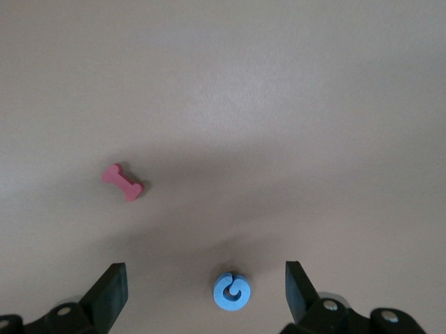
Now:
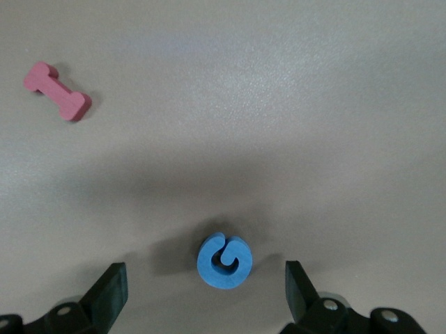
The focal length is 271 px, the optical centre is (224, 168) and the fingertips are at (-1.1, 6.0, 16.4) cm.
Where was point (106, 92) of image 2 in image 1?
[155, 179]
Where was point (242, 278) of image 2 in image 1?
[244, 303]
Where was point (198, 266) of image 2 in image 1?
[214, 296]
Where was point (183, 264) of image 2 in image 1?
[203, 293]
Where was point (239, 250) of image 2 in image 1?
[241, 285]
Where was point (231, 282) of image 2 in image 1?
[236, 306]
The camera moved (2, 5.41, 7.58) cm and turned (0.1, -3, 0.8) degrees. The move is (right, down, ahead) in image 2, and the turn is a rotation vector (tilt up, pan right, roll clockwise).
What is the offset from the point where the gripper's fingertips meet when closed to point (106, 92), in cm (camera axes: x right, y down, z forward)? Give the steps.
Same point in image 1: (155, 179)
Lens distortion: small
With the camera's turn undone = (155, 179) rotated by (-0.1, 3, -0.8) degrees = (170, 180)
Shift in y = 180 - 92 = 88 px
Pixels from centre = 180 - 168 = 12 px
Depth = (focal length * move down - pixels from centre * move ahead) / shift = (271 * 5.41 - 12 * 7.58) / 88 = (1466.11 - 90.96) / 88 = 1375.15 / 88 = 15.6 cm
Right of the camera = (x - centre x) * depth / focal length = (106 - 224) * 15.6 / 271 = -6.8 cm
Down from the camera = (y - centre y) * depth / focal length = (92 - 168) * 15.6 / 271 = -4.4 cm
Offset = (right, down, depth) - fingertips = (-6.8, -4.4, 15.6) - (-1.1, 6.0, 16.4) = (-5.7, -10.4, -0.8) cm
Between the fingers? no
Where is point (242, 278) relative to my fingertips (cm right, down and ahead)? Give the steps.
Same point in image 1: (244, 303)
Lens distortion: small, but the point shifts too little to triangulate reliably
Depth by eye ≈ 15.6 cm
Right of the camera = (x - centre x) * depth / focal length = (242 - 224) * 15.6 / 271 = 1.0 cm
Down from the camera = (y - centre y) * depth / focal length = (278 - 168) * 15.6 / 271 = 6.3 cm
Offset = (right, down, depth) - fingertips = (1.0, 6.3, 15.6) - (-1.1, 6.0, 16.4) = (2.1, 0.3, -0.8) cm
Between the fingers? maybe
